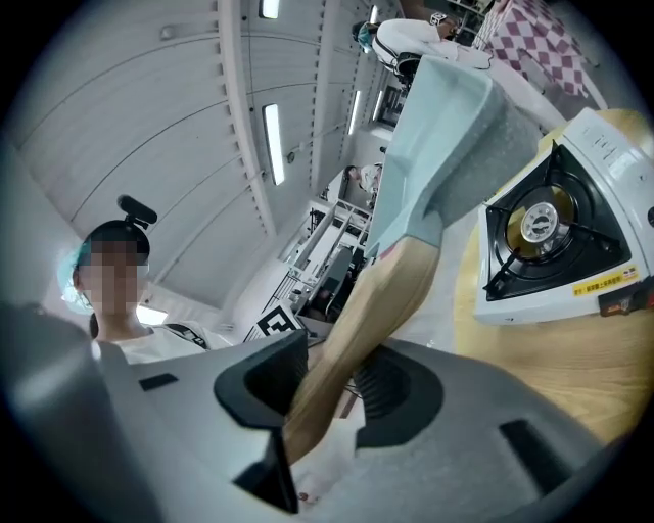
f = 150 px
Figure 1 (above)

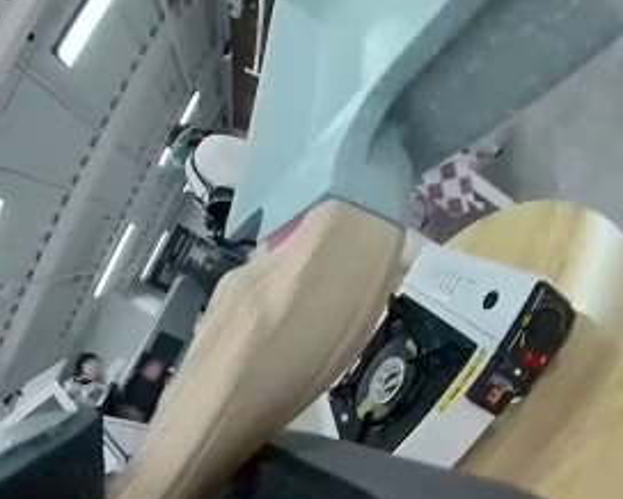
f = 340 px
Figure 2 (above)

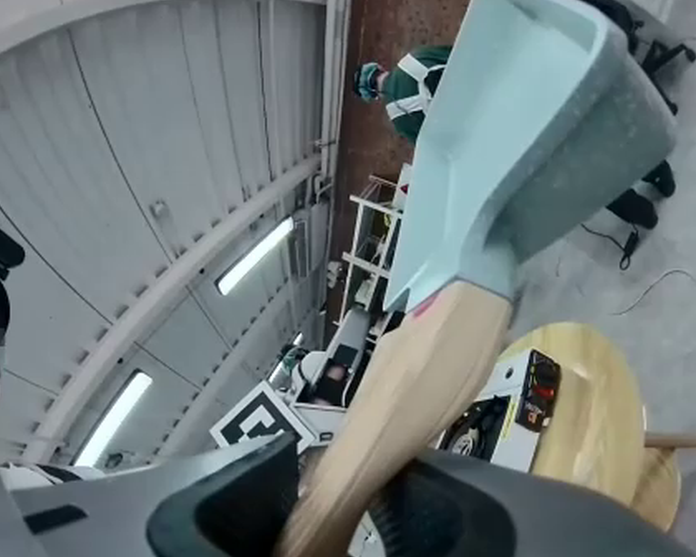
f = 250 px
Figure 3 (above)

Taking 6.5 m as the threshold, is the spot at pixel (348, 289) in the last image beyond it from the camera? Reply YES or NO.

NO.

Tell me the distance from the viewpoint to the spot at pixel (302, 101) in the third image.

About 2.80 m.

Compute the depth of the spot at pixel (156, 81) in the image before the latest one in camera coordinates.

About 3.72 m.

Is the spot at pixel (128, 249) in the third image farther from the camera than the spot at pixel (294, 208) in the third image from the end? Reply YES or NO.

NO.

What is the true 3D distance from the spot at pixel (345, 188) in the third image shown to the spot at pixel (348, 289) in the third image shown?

About 1.64 m.

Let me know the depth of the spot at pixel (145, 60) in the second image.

About 3.28 m.

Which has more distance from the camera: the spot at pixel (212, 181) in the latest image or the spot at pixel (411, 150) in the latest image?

The spot at pixel (411, 150) in the latest image.

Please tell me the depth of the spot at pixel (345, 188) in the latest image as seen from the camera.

About 3.78 m.

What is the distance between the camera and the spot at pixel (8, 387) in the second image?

About 3.16 m.

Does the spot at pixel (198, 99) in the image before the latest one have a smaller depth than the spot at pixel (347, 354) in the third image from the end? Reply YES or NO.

NO.

